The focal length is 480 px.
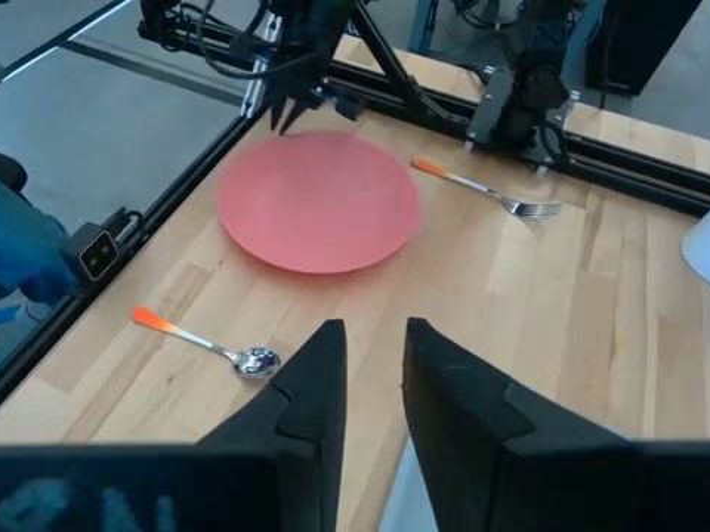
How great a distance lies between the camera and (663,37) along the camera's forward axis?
2.223 m

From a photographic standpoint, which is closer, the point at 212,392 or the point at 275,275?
the point at 212,392

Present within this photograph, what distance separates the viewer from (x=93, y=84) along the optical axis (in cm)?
220.1

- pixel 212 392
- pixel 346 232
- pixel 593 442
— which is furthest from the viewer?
pixel 346 232

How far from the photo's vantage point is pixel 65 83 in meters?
2.188

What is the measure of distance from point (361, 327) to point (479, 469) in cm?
44.3

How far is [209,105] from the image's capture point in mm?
2184

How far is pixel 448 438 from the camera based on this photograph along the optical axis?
0.078 m

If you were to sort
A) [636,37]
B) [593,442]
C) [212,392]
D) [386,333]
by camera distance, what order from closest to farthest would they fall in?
[593,442]
[212,392]
[386,333]
[636,37]

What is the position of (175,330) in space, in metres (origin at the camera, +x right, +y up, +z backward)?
(-0.185, -0.066, -0.479)

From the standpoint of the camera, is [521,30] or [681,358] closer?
[681,358]

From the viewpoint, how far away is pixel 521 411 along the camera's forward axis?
6.6 centimetres

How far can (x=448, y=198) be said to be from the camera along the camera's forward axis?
0.636 meters

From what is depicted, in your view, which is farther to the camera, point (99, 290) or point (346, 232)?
point (346, 232)

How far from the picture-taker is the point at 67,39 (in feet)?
7.849

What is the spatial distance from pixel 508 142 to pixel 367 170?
20.4 cm

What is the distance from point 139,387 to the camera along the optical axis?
0.441 meters

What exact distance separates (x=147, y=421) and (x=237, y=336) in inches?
4.59

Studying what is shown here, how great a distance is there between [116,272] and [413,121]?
464 mm

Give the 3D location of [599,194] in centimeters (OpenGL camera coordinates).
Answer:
(32.9, 9.7, -67.0)

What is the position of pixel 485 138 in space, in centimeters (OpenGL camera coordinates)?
(18.1, 17.9, -68.2)

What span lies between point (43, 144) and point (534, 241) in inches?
82.63

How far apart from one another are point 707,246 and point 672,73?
8.604 ft
